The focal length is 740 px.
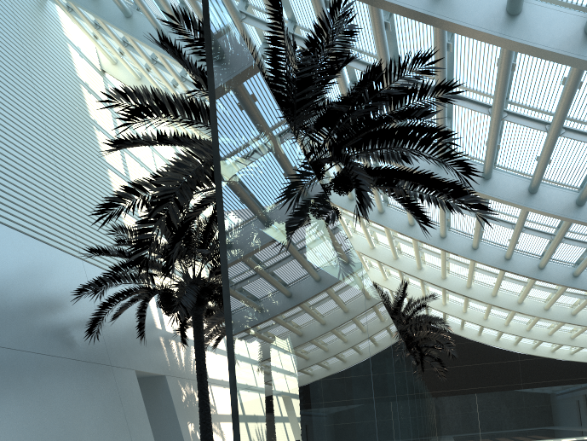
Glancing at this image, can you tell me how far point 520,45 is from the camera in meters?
9.29

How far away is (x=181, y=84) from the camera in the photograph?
68.0ft

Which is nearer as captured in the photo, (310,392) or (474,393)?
(310,392)

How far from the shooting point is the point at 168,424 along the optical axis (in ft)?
62.9

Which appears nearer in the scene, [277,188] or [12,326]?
[277,188]

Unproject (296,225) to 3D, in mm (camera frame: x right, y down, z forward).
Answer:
(16, 25, 3250)

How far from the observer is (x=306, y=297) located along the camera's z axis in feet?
10.6

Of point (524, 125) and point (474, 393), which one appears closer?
point (524, 125)

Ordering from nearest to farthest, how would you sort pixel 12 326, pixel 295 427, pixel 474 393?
pixel 295 427 → pixel 12 326 → pixel 474 393

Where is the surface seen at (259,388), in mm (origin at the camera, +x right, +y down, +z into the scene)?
(-106, 505, 2216)

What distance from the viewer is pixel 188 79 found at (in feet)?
67.3

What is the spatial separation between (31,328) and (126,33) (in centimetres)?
718

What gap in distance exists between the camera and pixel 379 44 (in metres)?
11.7

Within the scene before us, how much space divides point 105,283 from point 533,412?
88.5 feet

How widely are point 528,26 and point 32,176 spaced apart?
11.2 metres

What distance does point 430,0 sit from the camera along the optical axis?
961 cm

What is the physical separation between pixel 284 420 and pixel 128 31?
53.1 feet

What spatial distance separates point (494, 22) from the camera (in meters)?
9.37

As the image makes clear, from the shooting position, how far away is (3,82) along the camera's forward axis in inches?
674

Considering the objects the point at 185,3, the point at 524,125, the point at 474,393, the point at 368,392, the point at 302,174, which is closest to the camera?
the point at 302,174

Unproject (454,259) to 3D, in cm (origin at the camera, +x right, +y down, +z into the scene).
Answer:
(522, 124, 2399)

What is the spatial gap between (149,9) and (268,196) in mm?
14544

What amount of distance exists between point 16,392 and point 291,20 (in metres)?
7.79
